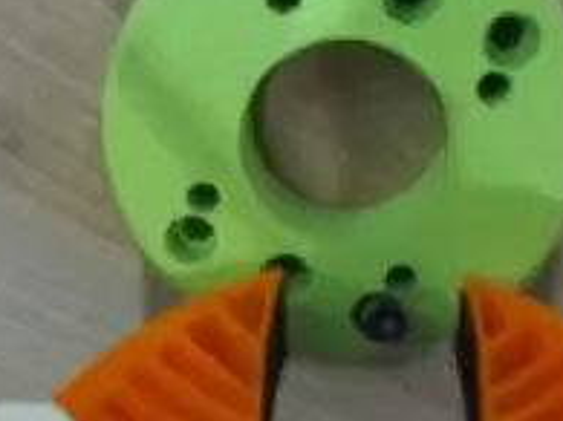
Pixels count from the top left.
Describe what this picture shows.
A green ring-shaped part with several small holes lies on a pale wood-look surface, with two orange ribbed gripper fingers reaching in around a dark round piece near its edge.
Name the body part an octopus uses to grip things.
An octopus grips things with the suckers on its arms.
How far is the green disc at <350, 116> from me, looking through this camera? (in inches) Digits only.
8.0
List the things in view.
Green ring-shaped part, dark round piece, orange gripper fingers, wood-look surface
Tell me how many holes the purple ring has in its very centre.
The ring is green, not purple, and it has one large hole in its centre.
Checking: how far is the spot at pixel <264, 41> from my camera right now? (in inches) Digits only.
7.2
